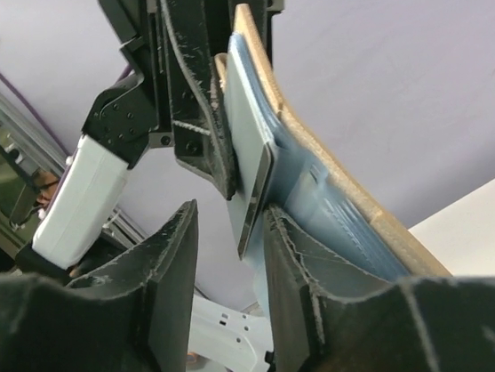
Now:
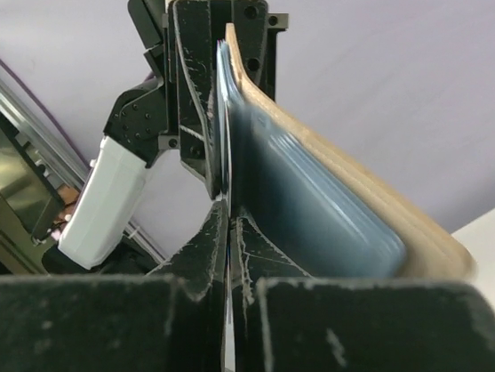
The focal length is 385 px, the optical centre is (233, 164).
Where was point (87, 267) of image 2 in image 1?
[63, 266]
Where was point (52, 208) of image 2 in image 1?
[28, 195]
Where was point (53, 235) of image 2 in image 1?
[33, 219]
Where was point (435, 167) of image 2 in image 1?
[420, 147]
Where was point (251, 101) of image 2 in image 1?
moved
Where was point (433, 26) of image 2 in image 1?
[422, 0]
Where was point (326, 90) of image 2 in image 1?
[311, 68]
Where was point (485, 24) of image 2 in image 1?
out of view
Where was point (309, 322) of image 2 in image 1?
on the gripper
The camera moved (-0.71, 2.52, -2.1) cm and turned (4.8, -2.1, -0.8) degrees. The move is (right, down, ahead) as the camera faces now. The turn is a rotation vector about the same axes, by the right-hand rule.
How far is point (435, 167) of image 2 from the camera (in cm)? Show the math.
Same point in image 1: (420, 147)
Lens distortion: small
Corrected for the turn = (420, 147) rotated by (-4.8, 2.1, 0.8) degrees = (438, 182)
Shift in y = 182 - 167 = 15 px
Pixels from centre = 182 - 164 = 18 px
Depth = (focal length * move down - pixels from centre * move ahead) / shift = (385 * 2.52 - 18 * (-2.1)) / 15 = (970.2 - (-37.8)) / 15 = 1008 / 15 = 67.2 cm
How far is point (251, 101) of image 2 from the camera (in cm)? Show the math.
Same point in image 1: it moved, so can't triangulate
Depth ~ 12.6 cm
